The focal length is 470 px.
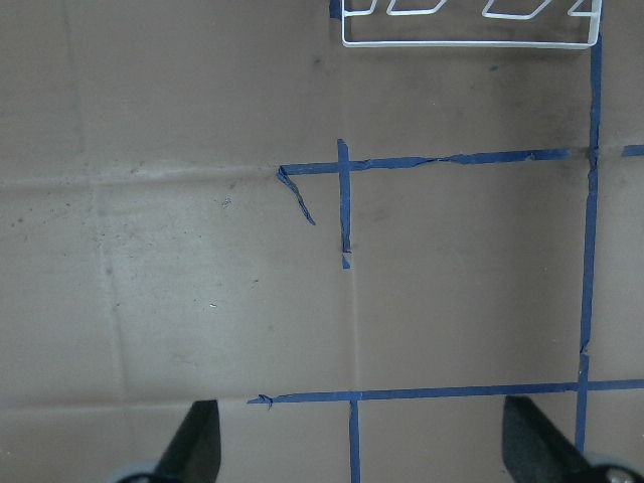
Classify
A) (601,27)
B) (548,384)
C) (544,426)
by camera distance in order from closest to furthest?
(544,426) < (601,27) < (548,384)

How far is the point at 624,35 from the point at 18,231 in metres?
0.616

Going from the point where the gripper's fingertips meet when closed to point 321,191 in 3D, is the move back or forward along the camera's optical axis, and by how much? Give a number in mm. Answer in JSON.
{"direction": "forward", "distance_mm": 300}

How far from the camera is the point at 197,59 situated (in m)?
0.441

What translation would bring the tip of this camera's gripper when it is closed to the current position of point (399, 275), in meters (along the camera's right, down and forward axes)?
(0.065, -0.024, 0.312)

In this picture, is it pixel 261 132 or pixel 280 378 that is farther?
pixel 280 378

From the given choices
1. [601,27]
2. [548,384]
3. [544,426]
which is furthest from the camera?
[548,384]

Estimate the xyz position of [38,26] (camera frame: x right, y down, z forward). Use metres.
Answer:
(-0.270, -0.203, 0.439)

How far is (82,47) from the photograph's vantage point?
17.39 inches

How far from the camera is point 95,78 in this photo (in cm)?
44.6

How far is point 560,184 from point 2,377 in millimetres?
615

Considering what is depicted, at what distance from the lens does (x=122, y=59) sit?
443 millimetres

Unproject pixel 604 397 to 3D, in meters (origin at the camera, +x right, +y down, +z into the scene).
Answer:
(0.294, 0.164, 0.489)

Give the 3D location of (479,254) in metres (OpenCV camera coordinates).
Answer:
(0.155, 0.012, 0.467)

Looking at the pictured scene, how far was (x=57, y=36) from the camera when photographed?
440mm

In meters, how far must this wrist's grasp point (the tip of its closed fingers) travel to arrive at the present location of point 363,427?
0.372

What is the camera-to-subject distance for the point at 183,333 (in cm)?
49.0

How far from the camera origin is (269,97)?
44.6 centimetres

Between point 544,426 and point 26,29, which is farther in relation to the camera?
point 26,29

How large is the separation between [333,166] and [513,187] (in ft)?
0.578

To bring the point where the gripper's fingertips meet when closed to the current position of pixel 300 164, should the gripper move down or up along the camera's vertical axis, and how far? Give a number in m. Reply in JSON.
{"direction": "up", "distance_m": 0.133}

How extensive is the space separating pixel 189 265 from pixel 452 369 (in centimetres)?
29.2

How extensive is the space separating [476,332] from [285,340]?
0.197 m

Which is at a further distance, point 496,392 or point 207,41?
point 496,392

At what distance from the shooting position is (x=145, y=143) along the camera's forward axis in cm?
45.6

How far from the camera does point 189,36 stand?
0.438 metres

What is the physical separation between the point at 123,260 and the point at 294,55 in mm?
265
